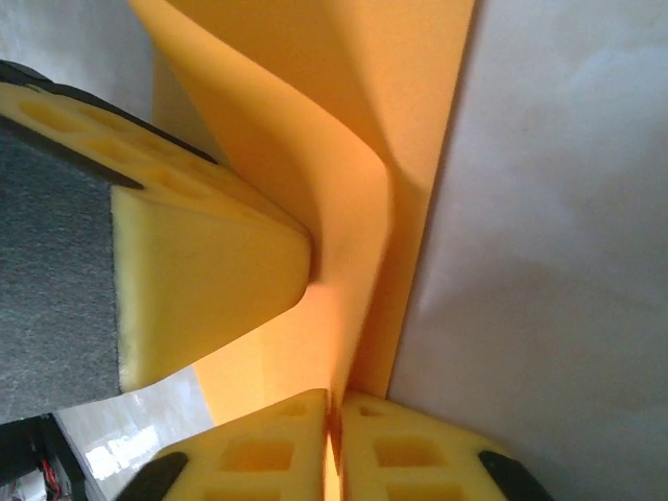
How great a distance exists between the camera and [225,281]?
71 millimetres

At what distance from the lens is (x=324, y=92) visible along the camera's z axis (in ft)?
0.246

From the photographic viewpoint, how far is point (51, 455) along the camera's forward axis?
0.364m

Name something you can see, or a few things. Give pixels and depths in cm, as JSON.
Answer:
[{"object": "sheet", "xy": [343, 125], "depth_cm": 7.3}]

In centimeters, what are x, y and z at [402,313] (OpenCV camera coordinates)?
(1.3, 1.1, 7.6)

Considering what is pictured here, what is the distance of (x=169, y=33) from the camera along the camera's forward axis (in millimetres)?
99

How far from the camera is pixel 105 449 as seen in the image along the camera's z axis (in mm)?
258

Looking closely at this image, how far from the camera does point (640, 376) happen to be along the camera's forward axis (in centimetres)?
5.3

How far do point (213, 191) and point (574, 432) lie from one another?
7.3 centimetres

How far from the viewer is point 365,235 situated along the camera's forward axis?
0.247 ft

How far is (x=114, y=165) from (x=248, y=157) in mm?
36

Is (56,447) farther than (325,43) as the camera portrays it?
Yes

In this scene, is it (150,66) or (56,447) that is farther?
(56,447)

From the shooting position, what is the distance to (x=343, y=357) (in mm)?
84

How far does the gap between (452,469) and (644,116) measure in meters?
0.053

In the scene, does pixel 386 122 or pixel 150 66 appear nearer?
pixel 386 122

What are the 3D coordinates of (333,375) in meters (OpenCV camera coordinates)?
(0.000, 0.026, 0.089)
